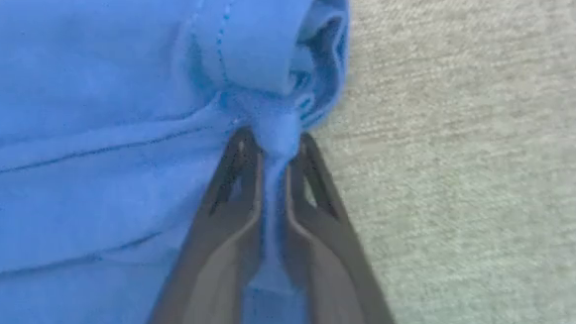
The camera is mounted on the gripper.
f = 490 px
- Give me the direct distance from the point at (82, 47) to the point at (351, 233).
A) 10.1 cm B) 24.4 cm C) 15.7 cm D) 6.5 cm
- D
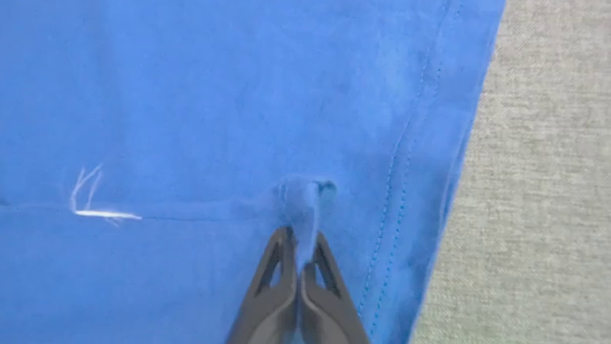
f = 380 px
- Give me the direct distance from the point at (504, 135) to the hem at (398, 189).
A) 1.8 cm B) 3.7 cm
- B
